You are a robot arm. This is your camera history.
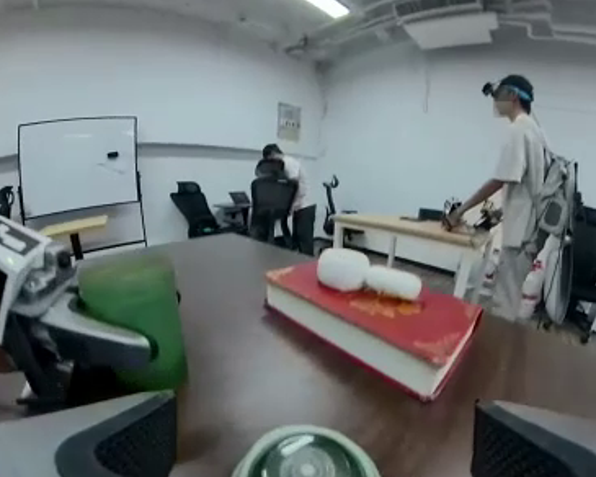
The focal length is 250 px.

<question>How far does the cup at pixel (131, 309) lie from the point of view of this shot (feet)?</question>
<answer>0.6 ft</answer>
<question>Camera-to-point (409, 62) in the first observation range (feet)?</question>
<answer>9.5 ft</answer>
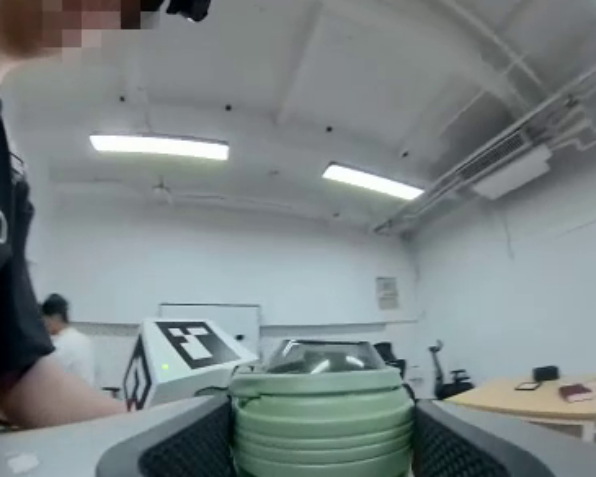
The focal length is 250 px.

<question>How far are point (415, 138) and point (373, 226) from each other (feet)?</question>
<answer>5.6 ft</answer>
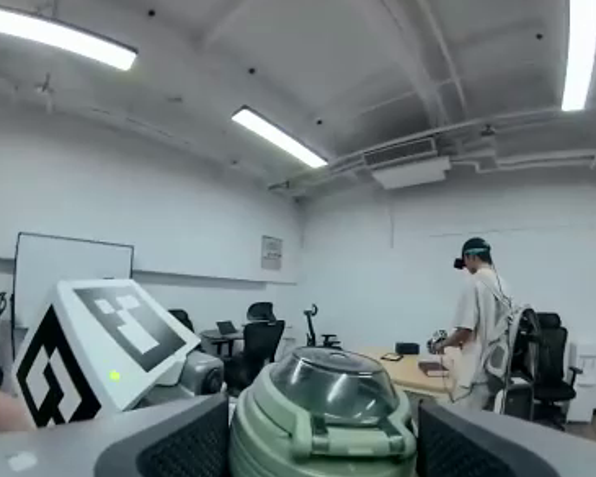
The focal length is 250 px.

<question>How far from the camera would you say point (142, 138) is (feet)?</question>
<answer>9.5 ft</answer>
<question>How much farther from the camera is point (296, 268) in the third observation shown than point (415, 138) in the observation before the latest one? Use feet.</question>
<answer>6.0 ft</answer>
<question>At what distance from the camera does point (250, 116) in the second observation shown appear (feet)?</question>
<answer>8.4 ft</answer>
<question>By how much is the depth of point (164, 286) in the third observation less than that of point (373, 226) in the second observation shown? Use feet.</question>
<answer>3.8 ft</answer>
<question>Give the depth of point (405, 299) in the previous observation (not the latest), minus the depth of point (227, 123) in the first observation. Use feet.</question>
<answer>2.4 ft</answer>
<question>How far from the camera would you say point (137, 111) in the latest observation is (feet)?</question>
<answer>8.8 ft</answer>
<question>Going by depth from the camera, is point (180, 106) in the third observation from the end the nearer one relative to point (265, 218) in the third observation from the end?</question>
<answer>No</answer>
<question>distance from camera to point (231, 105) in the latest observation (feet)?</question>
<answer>9.2 ft</answer>
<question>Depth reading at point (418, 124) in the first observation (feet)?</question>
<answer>9.6 ft</answer>
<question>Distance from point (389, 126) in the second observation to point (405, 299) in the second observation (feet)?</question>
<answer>9.3 ft</answer>
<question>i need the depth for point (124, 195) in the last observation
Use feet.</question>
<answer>8.8 ft</answer>
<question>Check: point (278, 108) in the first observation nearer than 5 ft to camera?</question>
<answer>No</answer>
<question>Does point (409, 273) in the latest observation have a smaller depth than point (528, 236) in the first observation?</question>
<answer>No</answer>
